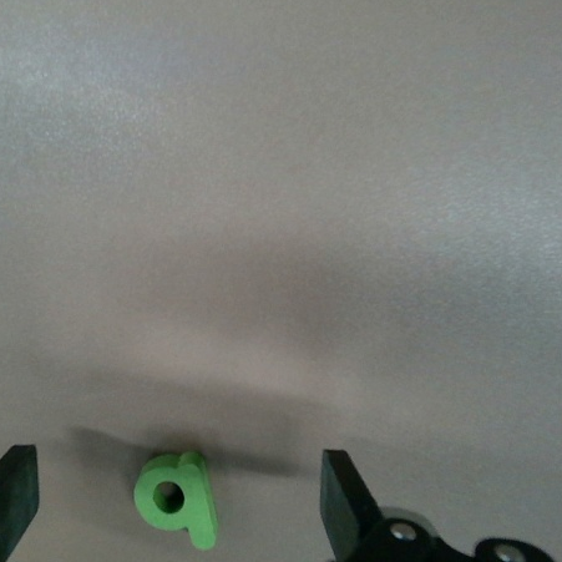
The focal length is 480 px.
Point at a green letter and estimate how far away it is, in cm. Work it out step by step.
Location: (180, 496)
Endpoints: (138, 509), (213, 497)
Size in the image = √((213 − 138)² + (509 − 497)²) = 76 px
True size ≈ 2.5 cm
Distance from the camera = focal length × true size ÷ size in the image = 480 × 2.5 ÷ 76 = 15.8 cm
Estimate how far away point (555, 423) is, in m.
0.155
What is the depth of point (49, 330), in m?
0.160
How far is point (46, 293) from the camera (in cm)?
15.8
